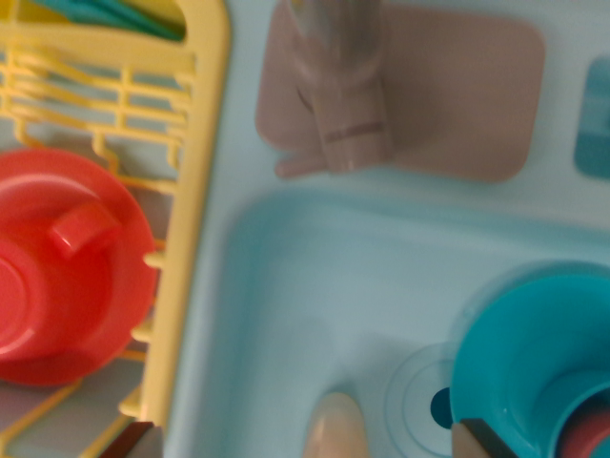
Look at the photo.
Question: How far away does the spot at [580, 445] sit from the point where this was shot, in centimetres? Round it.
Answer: about 20 cm

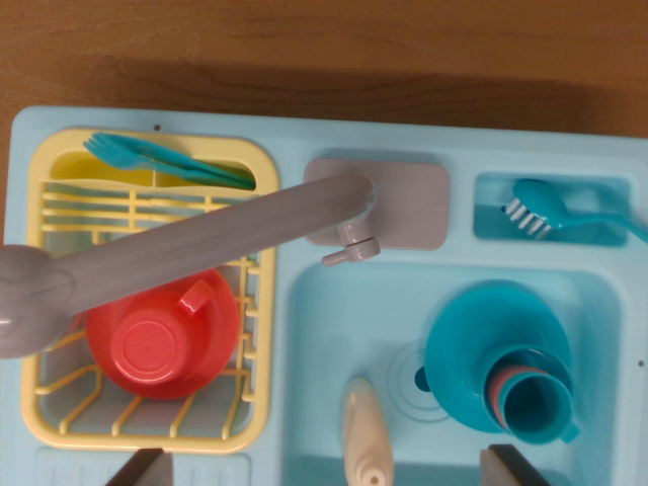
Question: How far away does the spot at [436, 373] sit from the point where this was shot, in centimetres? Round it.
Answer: about 43 cm

